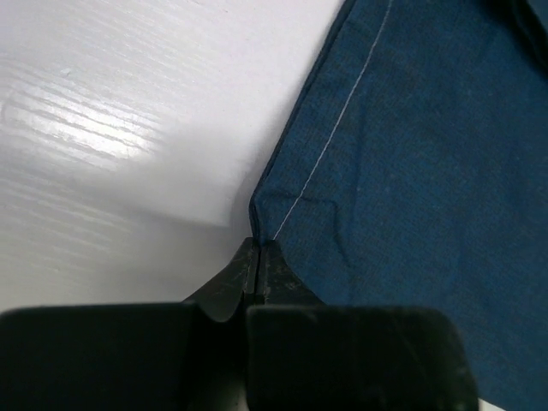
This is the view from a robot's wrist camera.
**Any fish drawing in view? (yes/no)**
No

**Tell me the distance from the camera to the spot at pixel x=437, y=243.**
18.4 cm

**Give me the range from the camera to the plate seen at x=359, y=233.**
Not visible

**The cloth seen at x=411, y=171 is how far from the camera?**
17.4 cm

**Could you work out the distance between the spot at pixel x=109, y=74 and the spot at pixel x=505, y=324?**
25.6 cm

